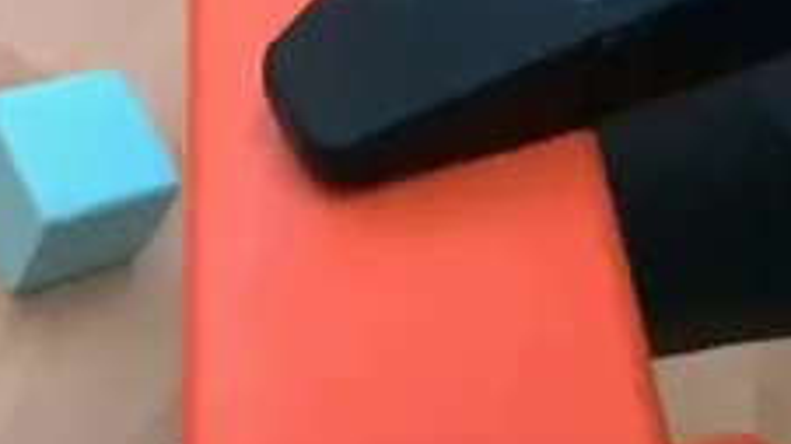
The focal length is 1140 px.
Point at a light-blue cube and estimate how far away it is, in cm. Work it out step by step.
Location: (68, 176)
Endpoints: (35, 81), (98, 270)
Apparent size = √((98 - 35)² + (270 - 81)²) = 199 px
Actual size ≈ 3.9 cm
Depth = focal length × actual size / apparent size = 1140 × 3.9 / 199 = 22.3 cm
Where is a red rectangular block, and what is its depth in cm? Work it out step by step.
Location: (418, 351)
Endpoints: (188, 336), (630, 297)
Apparent size = √((630 - 188)² + (336 - 297)²) = 444 px
Actual size ≈ 3.0 cm
Depth = focal length × actual size / apparent size = 1140 × 3.0 / 444 = 7.7 cm
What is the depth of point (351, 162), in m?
0.079
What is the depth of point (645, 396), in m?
0.074
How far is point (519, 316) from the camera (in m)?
0.077
